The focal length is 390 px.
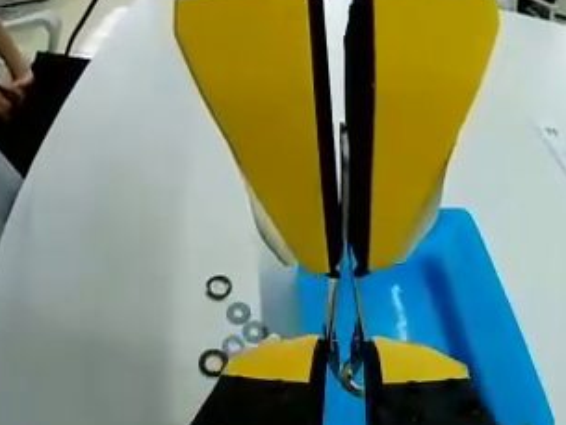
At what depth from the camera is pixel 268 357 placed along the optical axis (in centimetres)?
9.5

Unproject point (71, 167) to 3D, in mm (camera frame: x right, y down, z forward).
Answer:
(-202, -35, 332)

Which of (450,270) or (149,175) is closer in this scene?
(450,270)

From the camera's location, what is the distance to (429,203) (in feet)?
0.21

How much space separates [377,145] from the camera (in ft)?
0.19

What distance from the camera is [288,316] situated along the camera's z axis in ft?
0.84

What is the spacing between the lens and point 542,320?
0.816ft

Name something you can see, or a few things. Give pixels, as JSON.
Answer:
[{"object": "tweezers", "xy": [346, 247]}]

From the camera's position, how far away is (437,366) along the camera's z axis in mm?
86

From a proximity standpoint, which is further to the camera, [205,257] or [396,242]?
[205,257]

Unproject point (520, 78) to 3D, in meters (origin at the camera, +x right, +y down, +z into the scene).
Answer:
(0.363, -0.201, 0.498)

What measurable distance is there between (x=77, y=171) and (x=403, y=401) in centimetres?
34.3

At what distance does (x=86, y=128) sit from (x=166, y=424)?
0.29 meters

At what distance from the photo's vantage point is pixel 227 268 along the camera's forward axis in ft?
0.91

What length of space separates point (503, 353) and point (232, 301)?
0.577 feet

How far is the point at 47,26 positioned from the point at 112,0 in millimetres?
1961

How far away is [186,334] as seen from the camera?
9.61 inches

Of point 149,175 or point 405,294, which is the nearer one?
point 405,294
